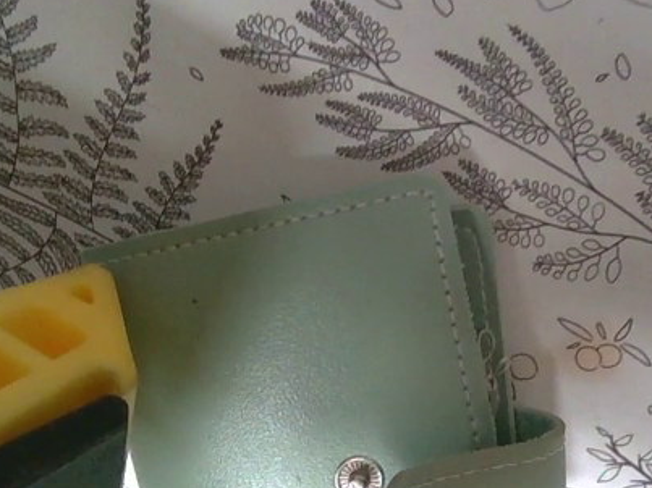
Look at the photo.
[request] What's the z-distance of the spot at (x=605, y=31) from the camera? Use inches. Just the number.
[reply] 4.4
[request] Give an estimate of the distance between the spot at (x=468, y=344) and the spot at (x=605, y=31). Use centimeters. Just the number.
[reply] 6.1
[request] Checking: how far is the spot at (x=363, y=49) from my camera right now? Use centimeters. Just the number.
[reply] 12.1
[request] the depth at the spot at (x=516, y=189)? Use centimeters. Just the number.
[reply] 11.8
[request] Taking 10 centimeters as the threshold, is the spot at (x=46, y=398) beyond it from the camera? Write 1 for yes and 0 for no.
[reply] 0
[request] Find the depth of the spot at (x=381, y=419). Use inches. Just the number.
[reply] 4.3
